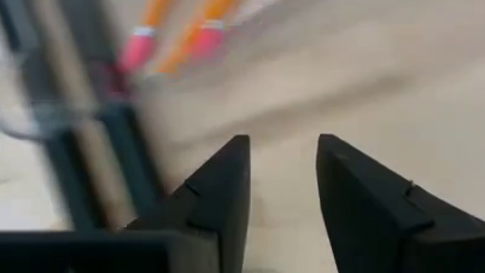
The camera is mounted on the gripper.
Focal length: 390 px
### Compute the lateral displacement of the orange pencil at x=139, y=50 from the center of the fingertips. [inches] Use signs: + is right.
-3.3

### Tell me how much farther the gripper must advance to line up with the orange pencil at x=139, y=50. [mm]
163

